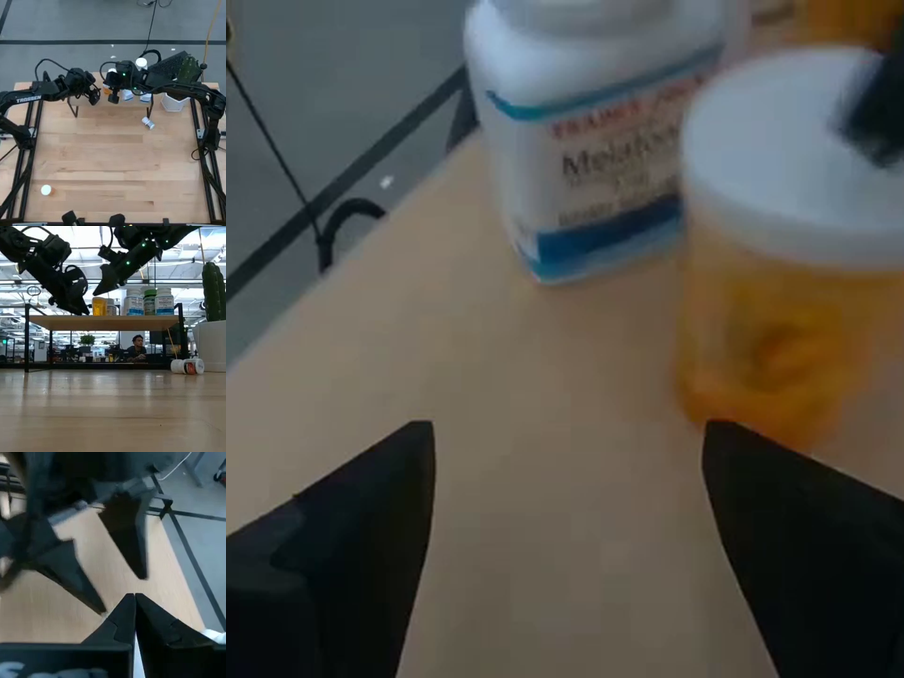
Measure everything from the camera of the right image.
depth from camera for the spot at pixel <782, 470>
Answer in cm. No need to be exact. Looks like 9 centimetres.
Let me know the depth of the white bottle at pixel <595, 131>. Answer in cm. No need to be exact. The white bottle at pixel <595, 131> sits about 12 centimetres away.
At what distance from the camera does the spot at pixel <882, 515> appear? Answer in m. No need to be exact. Looks like 0.07 metres.
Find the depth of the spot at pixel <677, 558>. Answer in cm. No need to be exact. It's about 11 centimetres away.
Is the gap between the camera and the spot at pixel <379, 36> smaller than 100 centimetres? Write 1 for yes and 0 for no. 0
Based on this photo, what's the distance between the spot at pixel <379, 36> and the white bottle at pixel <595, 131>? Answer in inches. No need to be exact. Just about 82 inches.
